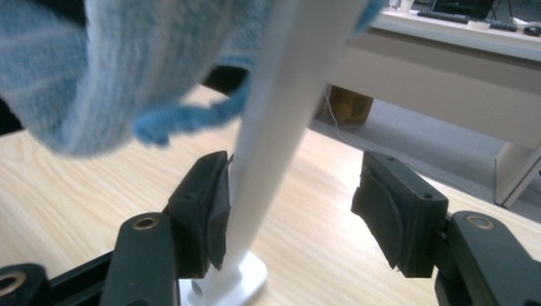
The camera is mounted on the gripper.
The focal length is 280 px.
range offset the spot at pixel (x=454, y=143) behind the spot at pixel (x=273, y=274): 62 inches
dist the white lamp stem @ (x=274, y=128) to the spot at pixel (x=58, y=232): 11 inches
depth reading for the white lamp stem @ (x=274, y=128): 4 inches
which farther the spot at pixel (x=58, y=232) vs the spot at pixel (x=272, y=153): The spot at pixel (x=58, y=232)
